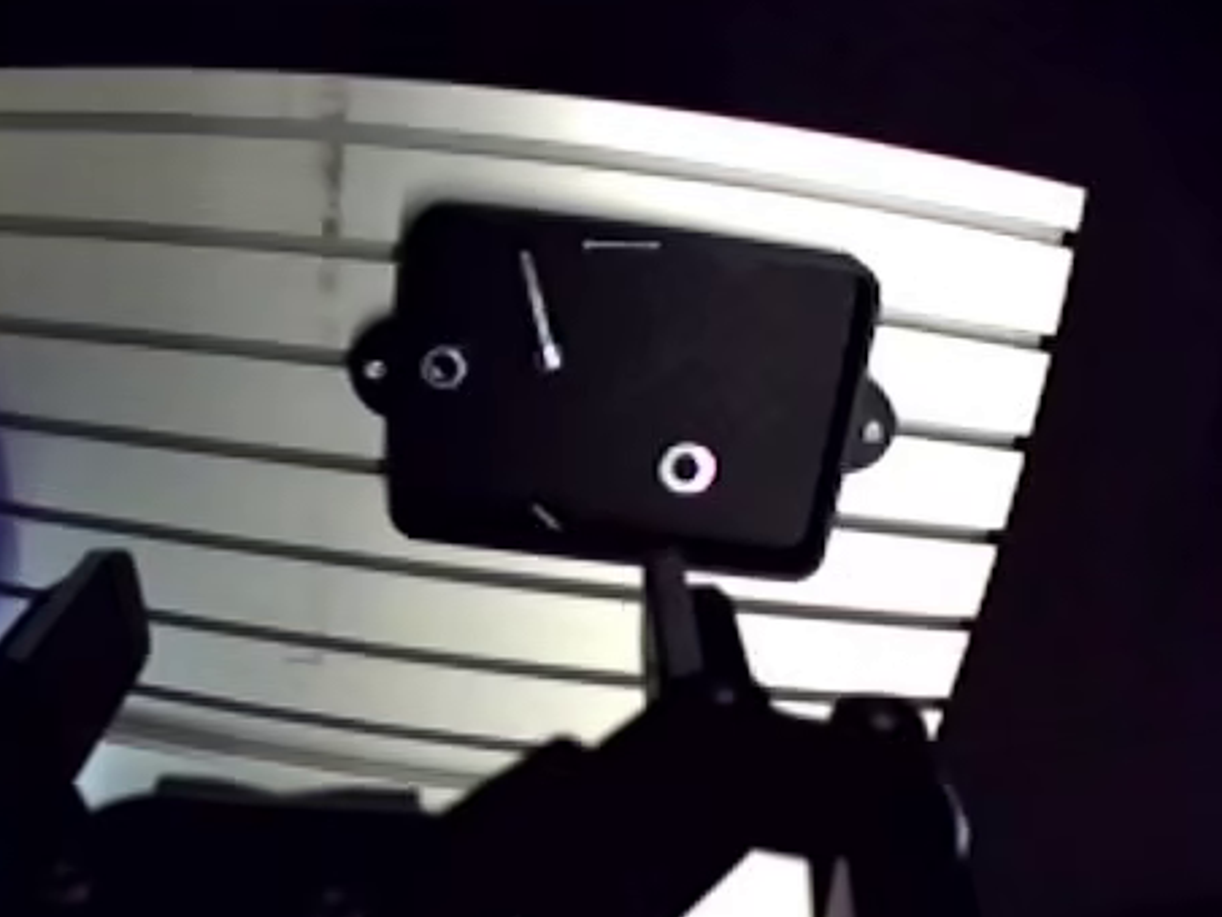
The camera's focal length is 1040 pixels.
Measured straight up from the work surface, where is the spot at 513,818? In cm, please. 35.9 cm
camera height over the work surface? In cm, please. 43.4 cm
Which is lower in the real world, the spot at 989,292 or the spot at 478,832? The spot at 989,292
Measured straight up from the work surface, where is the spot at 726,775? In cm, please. 34.1 cm
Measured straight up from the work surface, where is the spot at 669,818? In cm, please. 35.0 cm
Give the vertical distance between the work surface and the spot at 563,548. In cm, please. 1.5 cm
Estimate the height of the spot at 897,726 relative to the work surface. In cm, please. 33.8 cm
